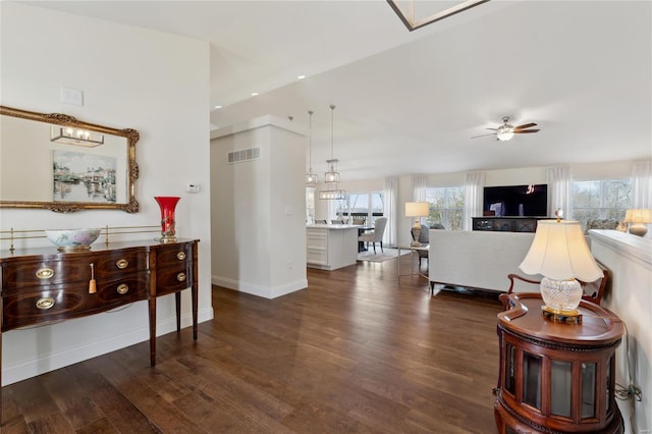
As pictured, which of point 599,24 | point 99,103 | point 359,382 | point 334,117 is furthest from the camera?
point 334,117

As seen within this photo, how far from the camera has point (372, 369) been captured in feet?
7.13

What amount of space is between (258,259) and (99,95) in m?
2.47

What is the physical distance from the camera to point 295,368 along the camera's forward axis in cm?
219

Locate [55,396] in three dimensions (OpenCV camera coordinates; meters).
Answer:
(-1.73, 1.15, 1.87)

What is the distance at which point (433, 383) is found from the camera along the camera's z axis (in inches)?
78.5

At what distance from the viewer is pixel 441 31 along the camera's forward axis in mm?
3221

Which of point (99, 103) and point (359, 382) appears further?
point (99, 103)

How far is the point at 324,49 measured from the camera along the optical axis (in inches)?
135

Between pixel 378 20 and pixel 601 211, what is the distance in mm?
7991

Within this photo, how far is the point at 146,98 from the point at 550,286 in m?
3.36

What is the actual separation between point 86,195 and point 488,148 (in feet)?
25.3

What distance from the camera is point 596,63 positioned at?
3.59 metres

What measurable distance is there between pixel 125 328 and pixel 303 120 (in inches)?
186

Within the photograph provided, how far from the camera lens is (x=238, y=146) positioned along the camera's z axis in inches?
166

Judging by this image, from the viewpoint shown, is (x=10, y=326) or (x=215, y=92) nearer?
(x=10, y=326)

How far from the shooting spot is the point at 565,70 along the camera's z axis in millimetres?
3744

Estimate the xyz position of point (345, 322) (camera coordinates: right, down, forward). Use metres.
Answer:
(0.21, 1.11, 3.09)

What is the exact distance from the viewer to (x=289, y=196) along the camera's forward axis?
13.9 ft

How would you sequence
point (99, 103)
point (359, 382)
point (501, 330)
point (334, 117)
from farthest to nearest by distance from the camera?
1. point (334, 117)
2. point (99, 103)
3. point (359, 382)
4. point (501, 330)

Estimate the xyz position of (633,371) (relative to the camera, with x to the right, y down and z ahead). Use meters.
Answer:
(1.54, 0.77, 1.46)

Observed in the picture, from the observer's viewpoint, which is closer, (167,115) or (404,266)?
(167,115)

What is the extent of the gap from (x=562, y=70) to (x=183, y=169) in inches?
187
